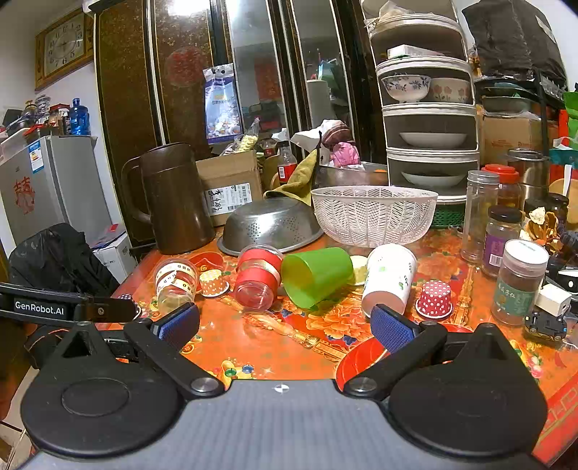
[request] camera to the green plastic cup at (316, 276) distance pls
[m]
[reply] 0.317 metres
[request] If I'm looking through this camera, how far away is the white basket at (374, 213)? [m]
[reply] 0.391 metres
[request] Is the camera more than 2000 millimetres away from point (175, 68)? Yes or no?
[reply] no
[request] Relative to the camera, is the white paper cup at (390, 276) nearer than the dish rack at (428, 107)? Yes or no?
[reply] yes
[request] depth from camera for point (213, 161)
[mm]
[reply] 697 millimetres
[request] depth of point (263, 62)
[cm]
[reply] 102.7 centimetres
